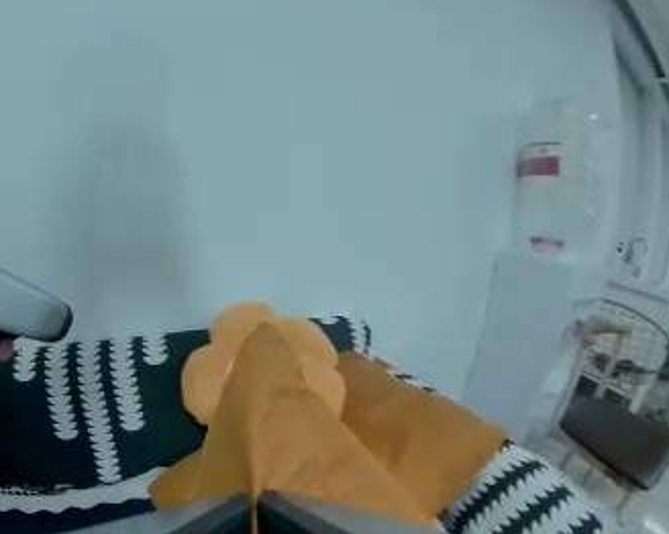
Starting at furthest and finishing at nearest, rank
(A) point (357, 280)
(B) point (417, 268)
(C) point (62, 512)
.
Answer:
(B) point (417, 268)
(A) point (357, 280)
(C) point (62, 512)

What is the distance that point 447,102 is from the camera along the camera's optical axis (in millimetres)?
857

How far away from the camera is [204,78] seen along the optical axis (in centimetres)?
54.5

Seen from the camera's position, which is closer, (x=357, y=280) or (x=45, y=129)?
(x=45, y=129)

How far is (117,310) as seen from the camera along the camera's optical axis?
50.0cm

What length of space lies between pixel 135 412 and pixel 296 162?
0.61 meters

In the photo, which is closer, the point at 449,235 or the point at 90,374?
the point at 90,374

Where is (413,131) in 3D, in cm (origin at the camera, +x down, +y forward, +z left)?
(-34.9, 80.8, -20.7)

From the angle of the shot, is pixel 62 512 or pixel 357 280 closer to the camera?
pixel 62 512

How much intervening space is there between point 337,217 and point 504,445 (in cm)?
56.5

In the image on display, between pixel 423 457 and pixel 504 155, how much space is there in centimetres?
98.0

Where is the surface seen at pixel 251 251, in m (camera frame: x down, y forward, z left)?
(-0.036, 0.636, 0.171)

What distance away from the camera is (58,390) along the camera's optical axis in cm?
38.2

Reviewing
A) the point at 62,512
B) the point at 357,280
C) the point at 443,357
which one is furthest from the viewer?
the point at 443,357

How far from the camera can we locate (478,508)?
394mm

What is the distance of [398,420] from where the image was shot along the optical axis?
451mm

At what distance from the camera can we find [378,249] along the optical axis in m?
0.80

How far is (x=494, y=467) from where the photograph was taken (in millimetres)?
422

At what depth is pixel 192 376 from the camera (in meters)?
0.48

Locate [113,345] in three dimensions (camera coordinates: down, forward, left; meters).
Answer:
(0.136, 0.471, 0.418)

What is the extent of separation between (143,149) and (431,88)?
28.72 inches

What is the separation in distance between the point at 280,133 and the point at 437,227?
19.54 inches

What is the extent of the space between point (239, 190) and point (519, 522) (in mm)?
750
